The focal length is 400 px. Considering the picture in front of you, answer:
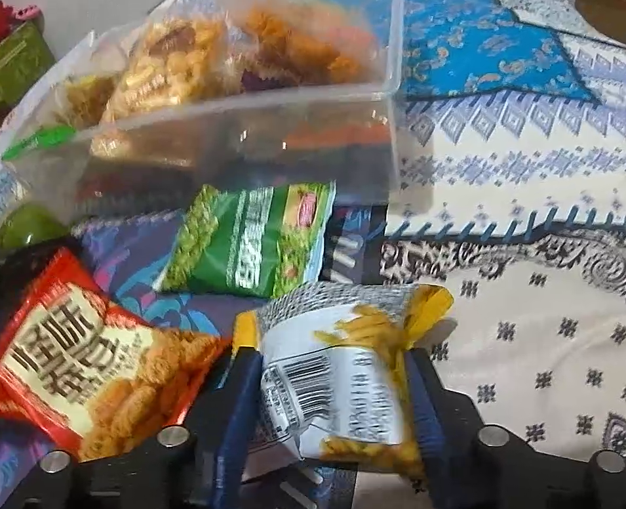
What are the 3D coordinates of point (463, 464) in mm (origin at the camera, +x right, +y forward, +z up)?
(29, 68, -41)

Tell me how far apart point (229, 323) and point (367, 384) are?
7.7 centimetres

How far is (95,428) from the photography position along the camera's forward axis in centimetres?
11.5

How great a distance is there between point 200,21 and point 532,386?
0.23 m

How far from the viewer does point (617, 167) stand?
0.16m

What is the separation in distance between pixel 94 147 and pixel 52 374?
12.2cm

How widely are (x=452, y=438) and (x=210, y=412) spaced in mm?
53

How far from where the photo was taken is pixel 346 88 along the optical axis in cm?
13.8

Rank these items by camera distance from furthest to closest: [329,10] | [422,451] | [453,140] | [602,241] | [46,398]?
1. [453,140]
2. [329,10]
3. [602,241]
4. [46,398]
5. [422,451]

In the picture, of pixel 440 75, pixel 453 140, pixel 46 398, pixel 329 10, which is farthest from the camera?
pixel 440 75

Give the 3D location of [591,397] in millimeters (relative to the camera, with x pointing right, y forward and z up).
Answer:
(89, 101, -46)

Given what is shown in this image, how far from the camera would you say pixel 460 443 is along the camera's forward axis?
73 millimetres

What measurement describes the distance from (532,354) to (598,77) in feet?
0.78

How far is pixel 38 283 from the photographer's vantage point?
13.8cm

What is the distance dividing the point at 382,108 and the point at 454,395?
103mm

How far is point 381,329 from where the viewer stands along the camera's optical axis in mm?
112

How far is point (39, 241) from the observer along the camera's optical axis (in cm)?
19.5

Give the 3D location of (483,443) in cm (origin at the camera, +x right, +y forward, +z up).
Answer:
(3.4, 6.9, -3.7)

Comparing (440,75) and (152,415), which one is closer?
(152,415)

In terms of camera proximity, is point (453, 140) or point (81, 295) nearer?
point (81, 295)

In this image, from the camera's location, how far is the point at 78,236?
0.25 meters

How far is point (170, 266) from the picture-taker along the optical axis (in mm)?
176

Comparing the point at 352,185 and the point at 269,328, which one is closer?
the point at 269,328
